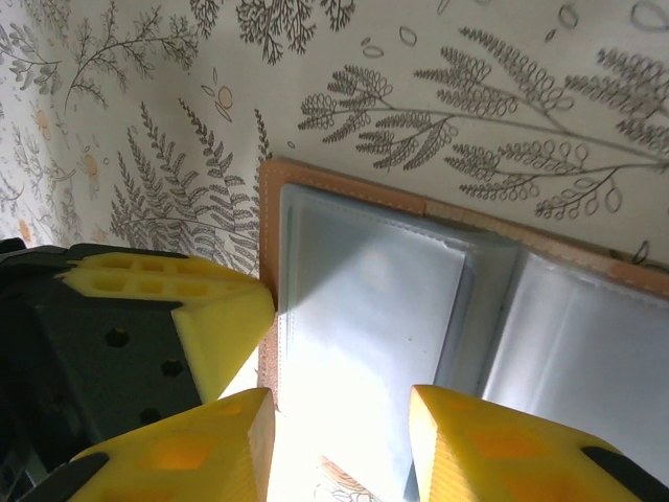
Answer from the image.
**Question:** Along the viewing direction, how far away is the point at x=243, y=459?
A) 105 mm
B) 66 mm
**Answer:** B

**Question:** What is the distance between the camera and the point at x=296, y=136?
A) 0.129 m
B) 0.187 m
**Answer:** A

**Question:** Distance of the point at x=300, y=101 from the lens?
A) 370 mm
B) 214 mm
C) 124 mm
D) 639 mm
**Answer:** C

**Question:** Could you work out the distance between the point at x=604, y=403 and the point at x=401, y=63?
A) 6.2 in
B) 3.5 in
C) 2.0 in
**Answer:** B

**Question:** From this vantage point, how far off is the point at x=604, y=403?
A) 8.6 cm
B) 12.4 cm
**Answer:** A

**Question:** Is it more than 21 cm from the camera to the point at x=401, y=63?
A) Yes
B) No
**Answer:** B

